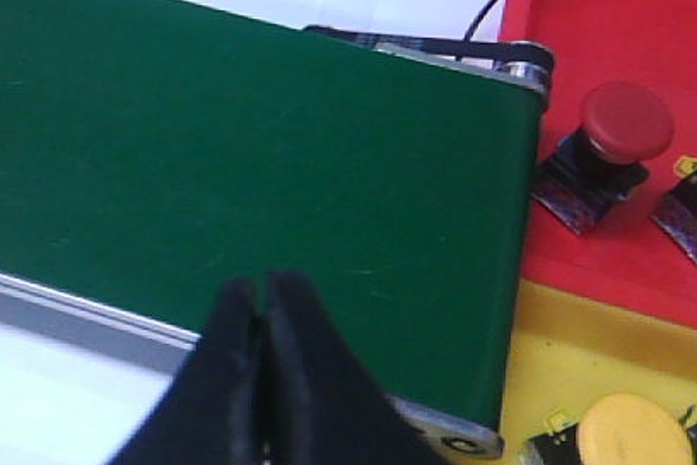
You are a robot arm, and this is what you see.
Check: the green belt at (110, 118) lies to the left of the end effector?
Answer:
yes
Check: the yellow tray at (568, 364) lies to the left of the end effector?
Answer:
no
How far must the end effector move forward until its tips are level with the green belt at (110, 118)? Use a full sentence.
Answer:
Along the gripper's pointing direction, the green belt at (110, 118) lies ahead of the fingertips by 0.233 meters.
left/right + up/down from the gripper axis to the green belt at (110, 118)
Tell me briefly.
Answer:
Move 0.066 meters left and 0.056 meters down.
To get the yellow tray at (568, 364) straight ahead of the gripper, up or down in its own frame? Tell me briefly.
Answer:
The gripper should go down.
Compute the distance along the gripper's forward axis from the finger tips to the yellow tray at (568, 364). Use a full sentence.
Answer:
For the fingertips to be even with the yellow tray at (568, 364), the arm must advance 0.214 meters.
